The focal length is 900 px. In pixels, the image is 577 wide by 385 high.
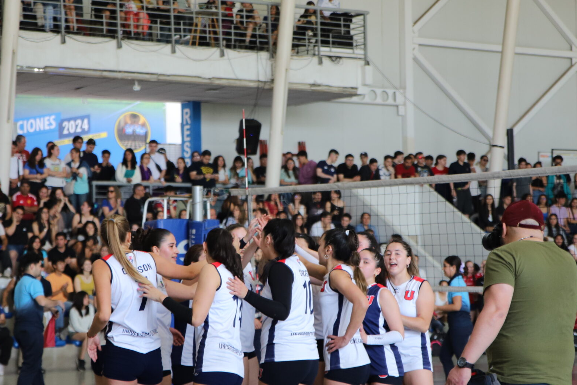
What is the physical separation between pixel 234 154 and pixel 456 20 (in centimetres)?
772

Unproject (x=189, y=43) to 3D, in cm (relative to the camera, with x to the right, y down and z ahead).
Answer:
(-221, -330, 1995)

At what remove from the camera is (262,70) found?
2053cm

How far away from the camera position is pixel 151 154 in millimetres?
18812

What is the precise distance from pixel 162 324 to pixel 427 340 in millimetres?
2001

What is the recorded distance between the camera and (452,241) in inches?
811

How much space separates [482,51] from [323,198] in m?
10.3

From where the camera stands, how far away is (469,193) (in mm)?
20695

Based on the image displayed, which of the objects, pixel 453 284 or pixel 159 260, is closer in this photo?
pixel 159 260

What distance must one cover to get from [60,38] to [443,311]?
32.9ft

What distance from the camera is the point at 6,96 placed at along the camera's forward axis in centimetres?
1625

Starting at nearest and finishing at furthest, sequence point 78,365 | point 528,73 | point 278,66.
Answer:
point 78,365, point 278,66, point 528,73

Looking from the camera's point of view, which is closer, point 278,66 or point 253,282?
point 253,282

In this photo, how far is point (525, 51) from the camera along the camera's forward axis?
2649cm

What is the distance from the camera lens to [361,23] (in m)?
24.2

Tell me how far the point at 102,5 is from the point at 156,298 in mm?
15298

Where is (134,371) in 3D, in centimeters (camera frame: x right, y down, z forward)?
(-94, 110, 542)

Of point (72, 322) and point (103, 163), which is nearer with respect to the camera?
point (72, 322)

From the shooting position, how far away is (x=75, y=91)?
20.8 m

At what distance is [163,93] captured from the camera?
839 inches

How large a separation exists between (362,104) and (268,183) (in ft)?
23.3

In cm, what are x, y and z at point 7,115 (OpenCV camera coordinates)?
(-513, -140, 1618)

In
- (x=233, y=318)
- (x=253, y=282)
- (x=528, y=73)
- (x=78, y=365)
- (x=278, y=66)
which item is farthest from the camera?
(x=528, y=73)
